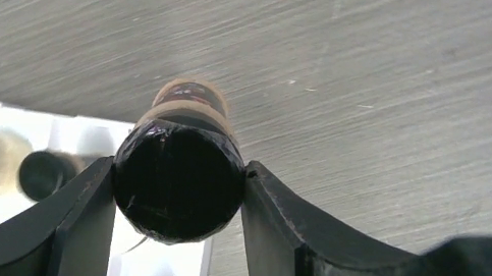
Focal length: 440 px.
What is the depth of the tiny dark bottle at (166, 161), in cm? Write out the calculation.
Actual span ≈ 3.8 cm
Endpoints: (114, 161), (241, 161)
Apparent span = 241 - 114 = 127 px
Distance = focal length * actual span / apparent span = 440 * 3.8 / 127 = 13.2 cm
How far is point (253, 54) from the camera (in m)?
0.412
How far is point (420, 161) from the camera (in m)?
0.370
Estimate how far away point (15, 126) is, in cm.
45.7
